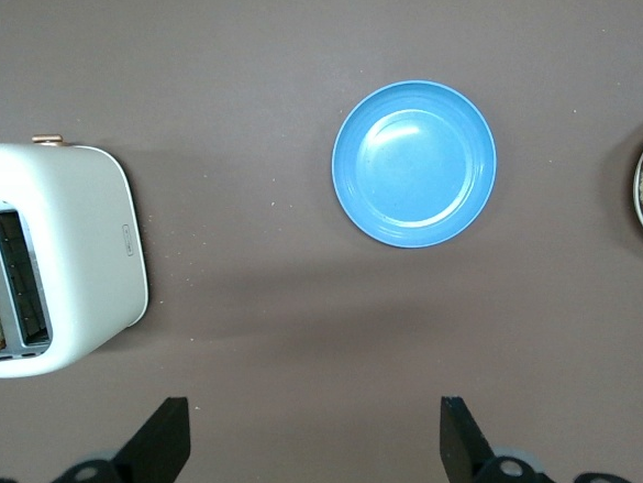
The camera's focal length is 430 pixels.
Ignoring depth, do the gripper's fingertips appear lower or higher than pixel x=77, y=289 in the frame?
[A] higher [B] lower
[B]
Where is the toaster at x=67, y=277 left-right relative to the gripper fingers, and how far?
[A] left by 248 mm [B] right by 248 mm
[A]
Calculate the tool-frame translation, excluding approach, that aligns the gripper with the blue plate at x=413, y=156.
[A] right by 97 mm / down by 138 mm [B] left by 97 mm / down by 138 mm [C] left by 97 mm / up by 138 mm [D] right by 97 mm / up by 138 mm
[D]
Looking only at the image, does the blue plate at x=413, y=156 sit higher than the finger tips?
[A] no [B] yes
[B]
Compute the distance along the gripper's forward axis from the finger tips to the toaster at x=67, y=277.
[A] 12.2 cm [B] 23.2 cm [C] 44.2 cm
[B]
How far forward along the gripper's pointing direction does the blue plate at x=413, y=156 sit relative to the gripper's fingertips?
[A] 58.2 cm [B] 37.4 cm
[B]
